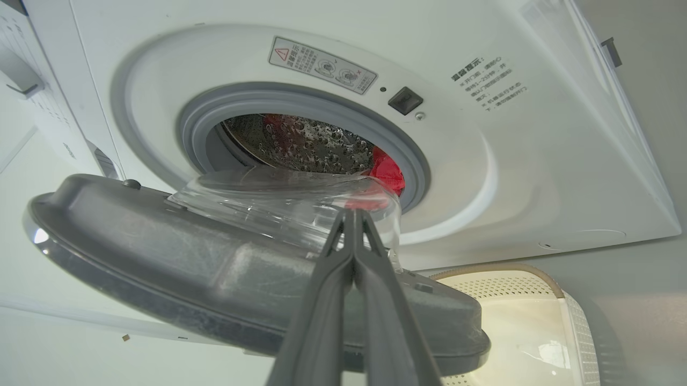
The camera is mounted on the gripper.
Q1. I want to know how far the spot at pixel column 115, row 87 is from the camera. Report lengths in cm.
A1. 24.4cm

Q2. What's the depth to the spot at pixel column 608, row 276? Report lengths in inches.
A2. 14.9in

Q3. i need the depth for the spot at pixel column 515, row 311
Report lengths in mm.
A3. 444mm

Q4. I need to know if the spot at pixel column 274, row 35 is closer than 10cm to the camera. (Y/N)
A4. N

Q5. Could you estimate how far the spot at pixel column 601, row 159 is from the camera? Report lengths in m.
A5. 0.186m

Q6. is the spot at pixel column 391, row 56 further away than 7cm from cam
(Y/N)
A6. Y

